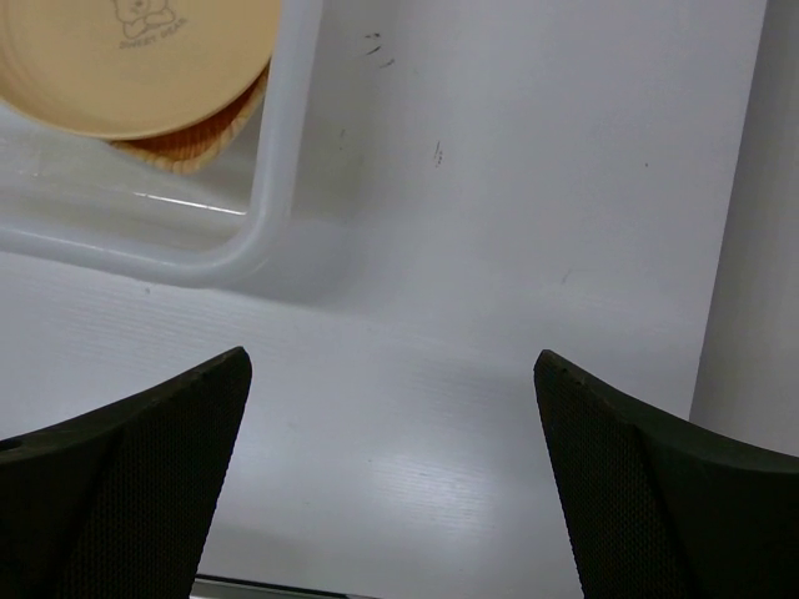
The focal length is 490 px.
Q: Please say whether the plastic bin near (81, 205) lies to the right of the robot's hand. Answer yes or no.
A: no
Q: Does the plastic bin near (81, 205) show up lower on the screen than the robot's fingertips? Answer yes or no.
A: no
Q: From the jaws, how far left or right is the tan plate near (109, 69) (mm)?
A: 185 mm left
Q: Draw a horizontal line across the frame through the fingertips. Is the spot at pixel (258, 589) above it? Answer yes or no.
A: no
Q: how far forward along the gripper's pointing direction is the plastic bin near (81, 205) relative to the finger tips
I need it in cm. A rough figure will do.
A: roughly 19 cm
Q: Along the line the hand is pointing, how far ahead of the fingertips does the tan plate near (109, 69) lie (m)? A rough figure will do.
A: roughly 0.22 m
